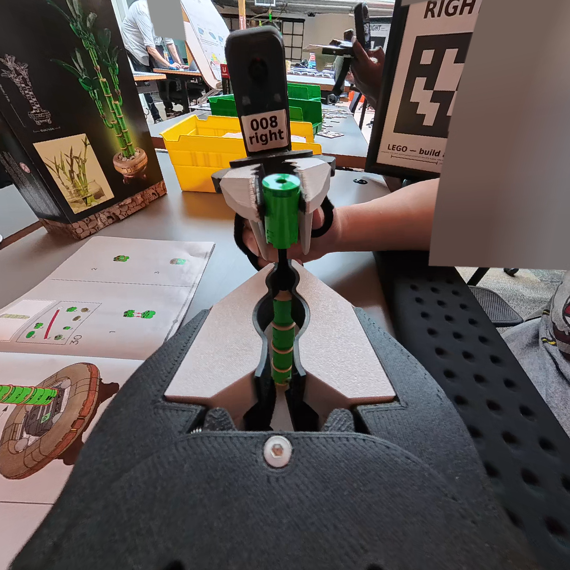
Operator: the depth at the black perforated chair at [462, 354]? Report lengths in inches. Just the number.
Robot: 8.4
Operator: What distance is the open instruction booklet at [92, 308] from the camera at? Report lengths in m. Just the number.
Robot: 0.247
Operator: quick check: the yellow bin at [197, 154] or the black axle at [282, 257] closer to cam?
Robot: black axle
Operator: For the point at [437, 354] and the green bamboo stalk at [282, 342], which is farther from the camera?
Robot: point at [437, 354]
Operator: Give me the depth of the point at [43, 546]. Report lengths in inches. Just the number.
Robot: 1.6
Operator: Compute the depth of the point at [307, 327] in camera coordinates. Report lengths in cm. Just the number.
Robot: 8.7
